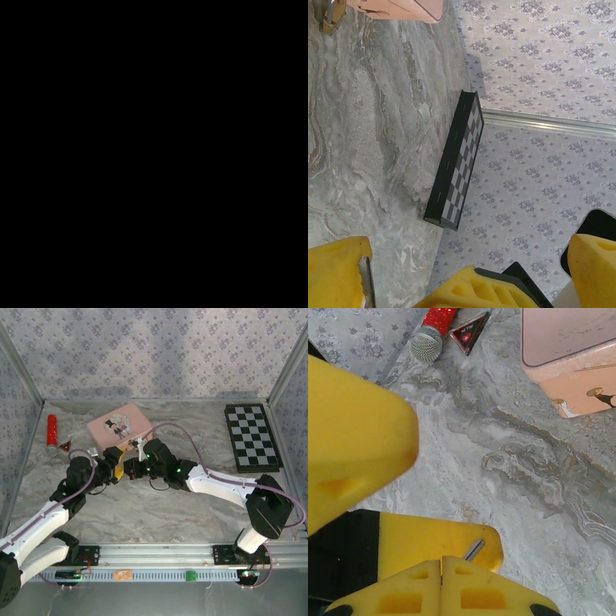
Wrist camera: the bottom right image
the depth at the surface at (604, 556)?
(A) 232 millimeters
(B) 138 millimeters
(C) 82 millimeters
(A)
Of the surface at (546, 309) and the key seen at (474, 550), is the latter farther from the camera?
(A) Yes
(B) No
(B)
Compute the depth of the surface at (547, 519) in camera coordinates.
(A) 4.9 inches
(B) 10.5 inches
(B)
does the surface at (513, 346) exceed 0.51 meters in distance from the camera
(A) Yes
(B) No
(B)
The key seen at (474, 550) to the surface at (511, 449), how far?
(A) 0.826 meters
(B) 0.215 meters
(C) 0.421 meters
(B)
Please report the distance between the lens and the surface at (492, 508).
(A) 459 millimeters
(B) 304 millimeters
(B)
